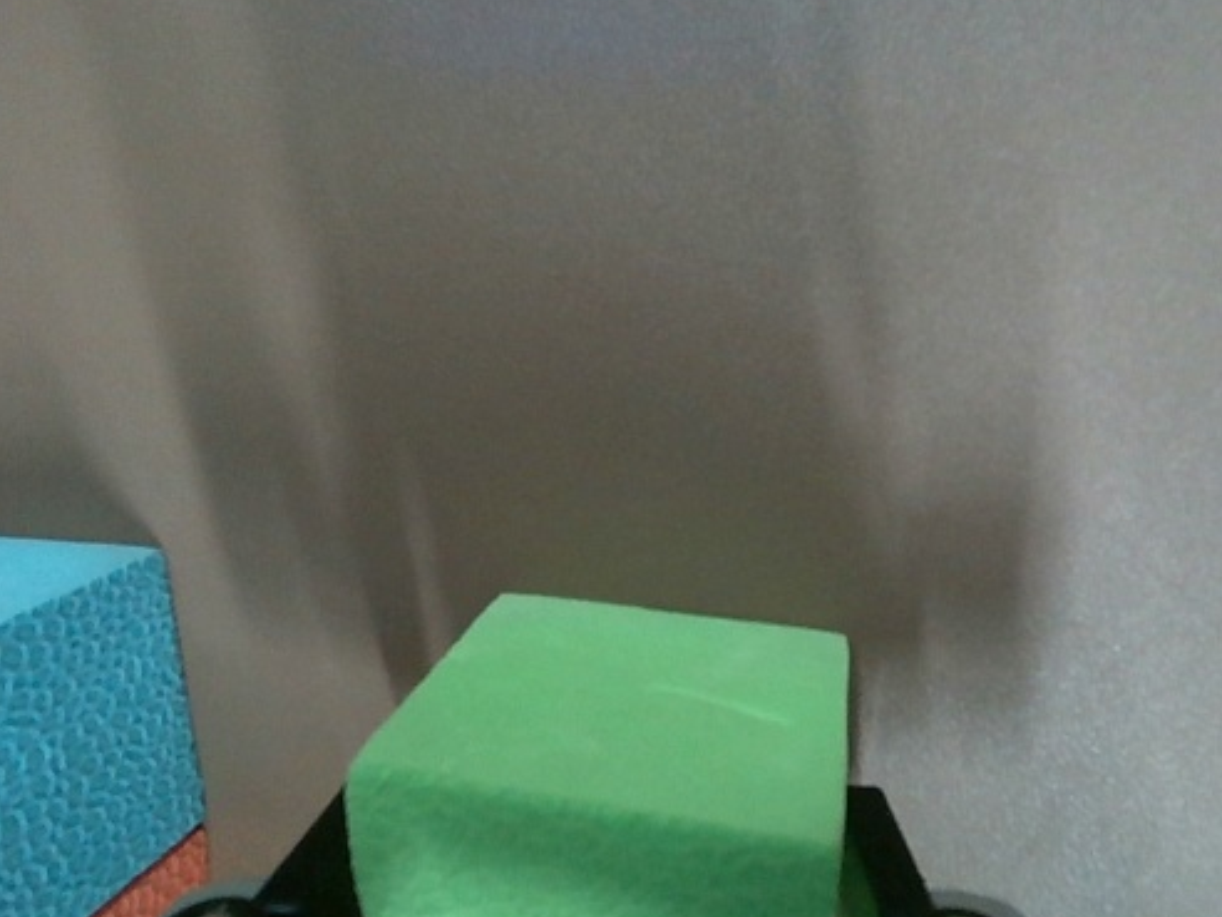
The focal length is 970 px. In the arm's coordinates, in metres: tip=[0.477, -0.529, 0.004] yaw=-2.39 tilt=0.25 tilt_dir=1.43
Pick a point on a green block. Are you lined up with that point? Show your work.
Green block: pixel (599, 811)
Where the gripper would land: (615, 852)
Offset right in the picture ~ 0.011 m
Offset up in the picture ~ 0.035 m
Picture right, in the arm's axes = (cos(yaw), sin(yaw)) = (cos(-2.39), sin(-2.39)) = (-0.731, -0.683)
Picture up, in the arm's axes = (-sin(yaw), cos(yaw)) = (0.683, -0.731)
Move = offset right * picture right + offset up * picture up = 0.011 * (-0.731, -0.683) + 0.035 * (0.683, -0.731) = (0.016, -0.033) m
New position = tip + move = (0.477, -0.529) + (0.016, -0.033) = (0.493, -0.562) m
Distance to move = sqrt(0.016**2 + (-0.033)**2) = 0.037 m
Lined up (within 0.02 m)? 0.037 >= 0.02, so no
